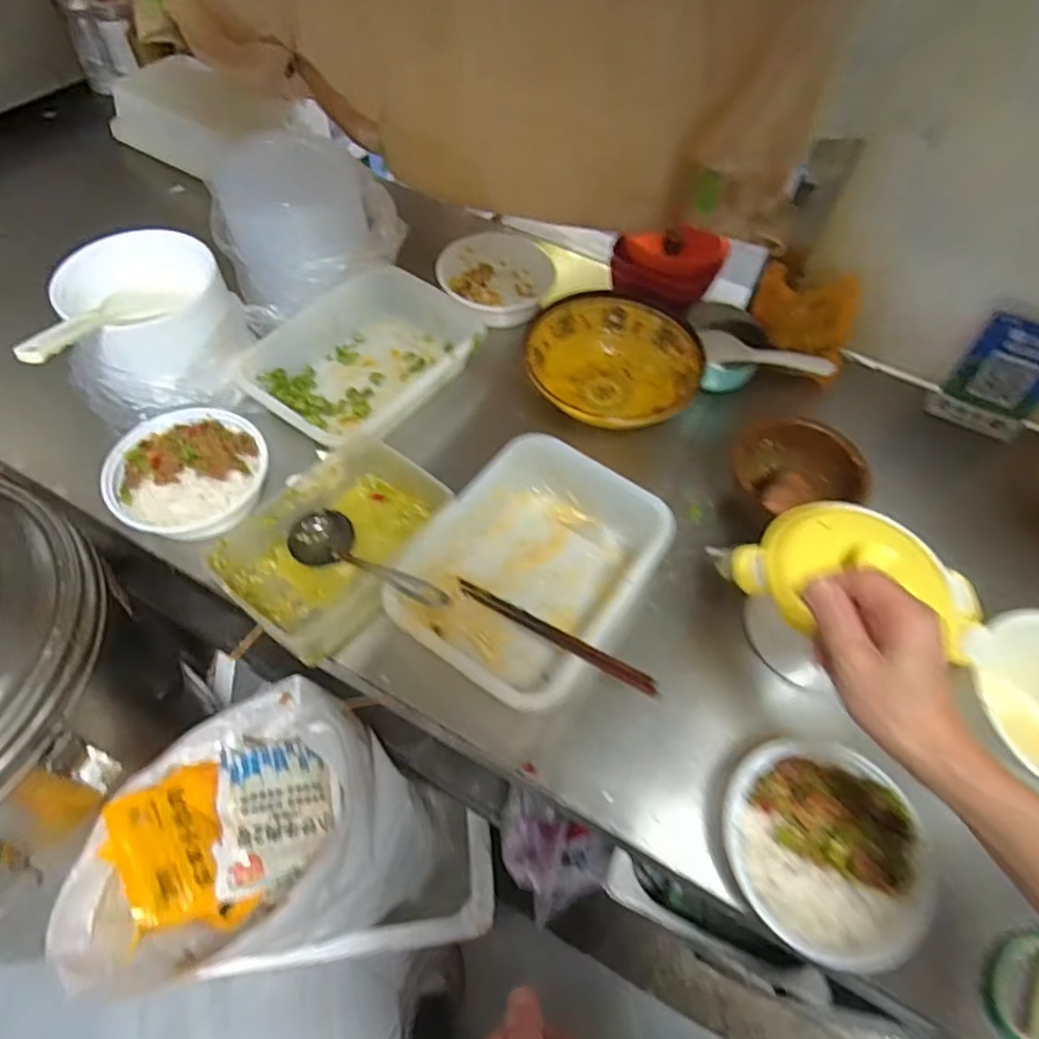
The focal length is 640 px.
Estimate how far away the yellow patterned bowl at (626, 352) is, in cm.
83.7
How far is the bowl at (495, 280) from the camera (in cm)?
96.1
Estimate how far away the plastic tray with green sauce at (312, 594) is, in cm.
68.5
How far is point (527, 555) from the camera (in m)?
0.641
